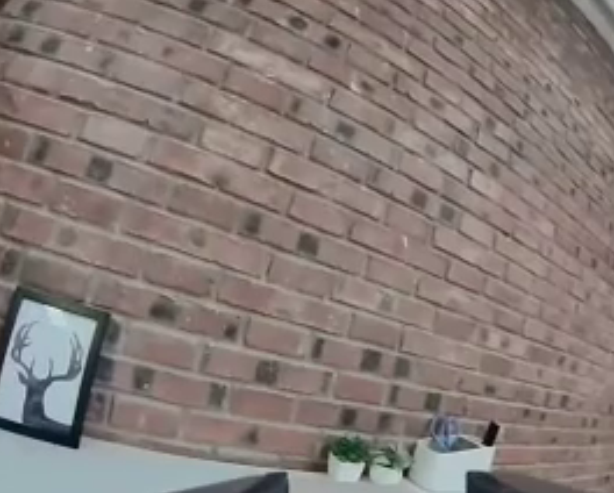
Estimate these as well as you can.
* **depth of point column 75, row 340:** 49 centimetres.
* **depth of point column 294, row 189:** 65 centimetres.
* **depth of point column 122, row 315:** 54 centimetres.
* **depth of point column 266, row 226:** 63 centimetres.
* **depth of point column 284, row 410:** 59 centimetres.
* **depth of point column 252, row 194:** 63 centimetres.
